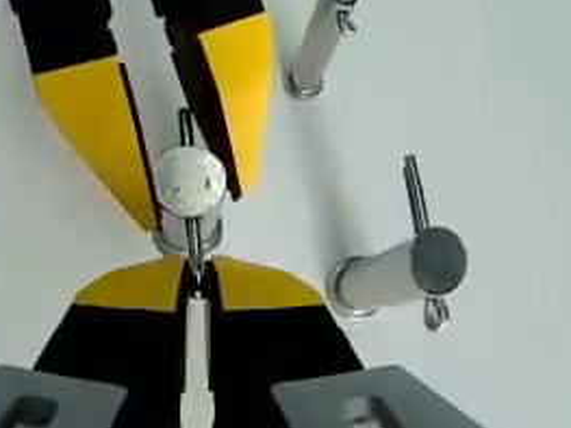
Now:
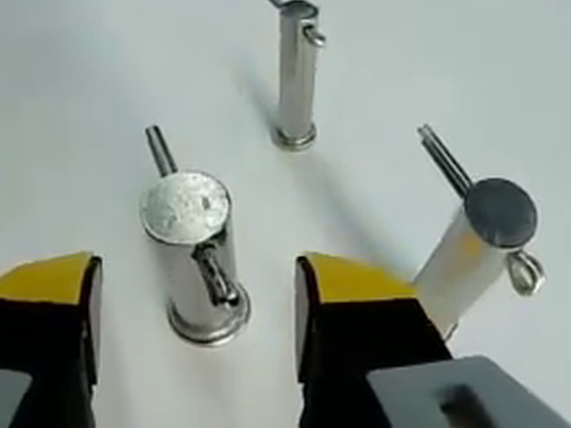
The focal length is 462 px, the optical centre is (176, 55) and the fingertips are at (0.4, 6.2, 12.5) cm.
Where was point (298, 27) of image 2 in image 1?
[333, 7]
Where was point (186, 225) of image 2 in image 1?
[187, 198]
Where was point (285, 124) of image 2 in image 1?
[297, 72]
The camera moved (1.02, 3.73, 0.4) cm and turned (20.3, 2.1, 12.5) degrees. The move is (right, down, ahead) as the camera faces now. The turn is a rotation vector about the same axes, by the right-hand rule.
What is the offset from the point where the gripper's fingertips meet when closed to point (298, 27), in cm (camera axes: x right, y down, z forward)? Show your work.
In image 1: (333, 7)
Lens distortion: small
Without the rotation = (333, 7) rotated by (-20.3, -2.1, -12.5) degrees = (320, 140)
Shift in y = 140 - 27 = 113 px
Pixels from centre = 140 - 55 = 85 px
Depth = (focal length · move down - pixels from centre · move ahead) / shift = (462 · 3.73 - 85 · 0.4) / 113 = (1723.26 - 34) / 113 = 1689.26 / 113 = 14.9 cm
Right of the camera ≈ 4.1 cm
Down from the camera ≈ -1.0 cm
Offset = (right, down, depth) - fingertips = (4.1, -1.0, 14.9) - (0.4, 6.2, 12.5) = (3.7, -7.2, 2.4) cm
If I closed now, would that point be between the fingertips? no
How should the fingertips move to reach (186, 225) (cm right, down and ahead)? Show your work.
In image 1: (187, 198)
Lens distortion: small
Without the rotation = (187, 198) rotated by (-20.3, -2.1, -12.5) degrees = (228, 402)
Shift in y = 402 - 225 = 177 px
Pixels from centre = 402 - 55 = 347 px
Depth = (focal length · move down - pixels from centre · move ahead) / shift = (462 · 3.73 - 347 · 0.4) / 177 = (1723.26 - 138.8) / 177 = 1584.46 / 177 = 9.0 cm
Right of the camera = (x - centre x) · depth / focal length = (186 - 176) · 9.0 / 462 = 0.2 cm
Down from the camera = (y - centre y) · depth / focal length = (225 - 55) · 9.0 / 462 = 3.3 cm
Offset = (right, down, depth) - fingertips = (0.2, 3.3, 9.0) - (0.4, 6.2, 12.5) = (-0.2, -2.9, -3.5) cm
If I closed now, would that point be between the fingertips? no
